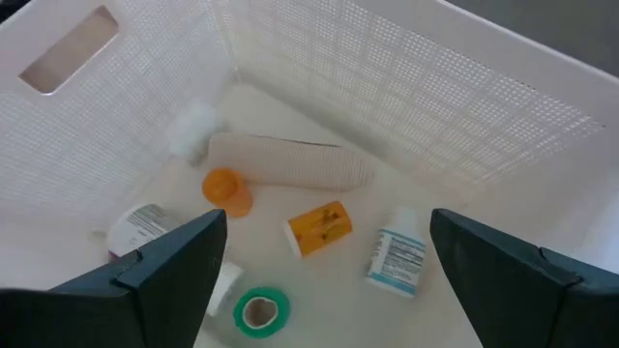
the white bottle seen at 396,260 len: 89mm
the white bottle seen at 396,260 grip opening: 51mm
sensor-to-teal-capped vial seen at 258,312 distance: 312mm
